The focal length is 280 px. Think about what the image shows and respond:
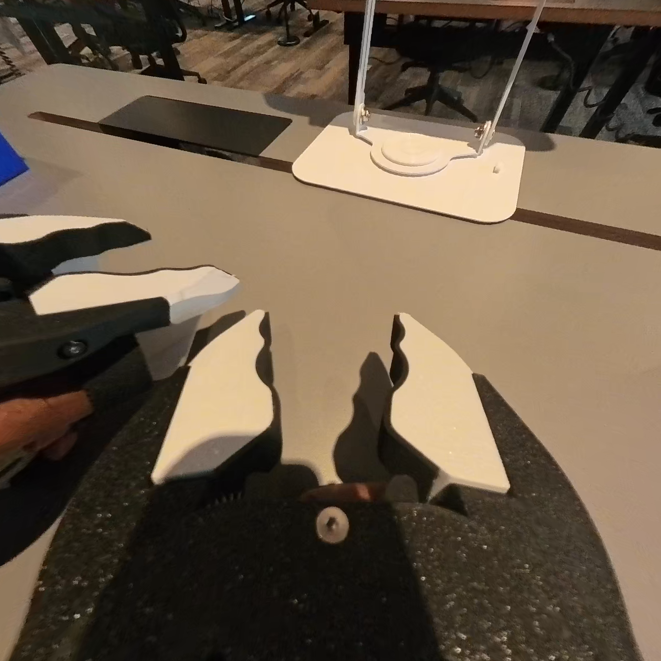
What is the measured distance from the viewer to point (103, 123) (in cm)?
37.7

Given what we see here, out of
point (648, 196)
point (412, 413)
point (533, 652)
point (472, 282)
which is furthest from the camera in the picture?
point (648, 196)

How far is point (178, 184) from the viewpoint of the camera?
296mm

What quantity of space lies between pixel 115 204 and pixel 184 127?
0.161m

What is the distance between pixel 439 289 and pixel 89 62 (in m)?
3.940

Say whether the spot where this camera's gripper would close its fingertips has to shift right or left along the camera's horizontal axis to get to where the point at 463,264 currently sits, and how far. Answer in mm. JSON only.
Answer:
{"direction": "right", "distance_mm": 108}

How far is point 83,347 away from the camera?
9.8 cm

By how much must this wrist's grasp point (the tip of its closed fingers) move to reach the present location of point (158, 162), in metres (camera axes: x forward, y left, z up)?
(0.178, 0.198, 0.184)

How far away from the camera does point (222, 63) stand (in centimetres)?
277.7

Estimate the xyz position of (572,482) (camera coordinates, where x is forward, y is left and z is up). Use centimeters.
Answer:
(14.3, -12.5, -7.8)

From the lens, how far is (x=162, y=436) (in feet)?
0.220

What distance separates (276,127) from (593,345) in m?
0.403

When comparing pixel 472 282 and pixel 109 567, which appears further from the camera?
pixel 472 282

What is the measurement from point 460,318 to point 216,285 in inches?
6.39

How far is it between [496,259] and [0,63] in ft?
17.508

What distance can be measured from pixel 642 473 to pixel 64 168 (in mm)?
564

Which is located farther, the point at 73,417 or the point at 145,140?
the point at 145,140

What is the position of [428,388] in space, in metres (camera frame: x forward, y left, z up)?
(0.081, -0.029, -0.017)

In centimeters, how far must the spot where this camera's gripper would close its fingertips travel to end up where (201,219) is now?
19.8

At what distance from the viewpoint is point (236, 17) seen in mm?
3368

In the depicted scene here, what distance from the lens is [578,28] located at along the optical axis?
945 mm

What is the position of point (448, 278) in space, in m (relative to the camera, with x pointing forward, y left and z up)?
(0.218, -0.093, 0.041)

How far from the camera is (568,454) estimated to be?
150 millimetres

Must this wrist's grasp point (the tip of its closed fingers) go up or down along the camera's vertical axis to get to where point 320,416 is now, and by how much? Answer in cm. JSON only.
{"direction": "down", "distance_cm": 6.2}

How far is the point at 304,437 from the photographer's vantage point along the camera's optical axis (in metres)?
0.160

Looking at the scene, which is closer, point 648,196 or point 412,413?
point 412,413

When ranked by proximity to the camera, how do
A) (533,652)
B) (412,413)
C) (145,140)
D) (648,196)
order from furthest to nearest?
(145,140), (648,196), (412,413), (533,652)
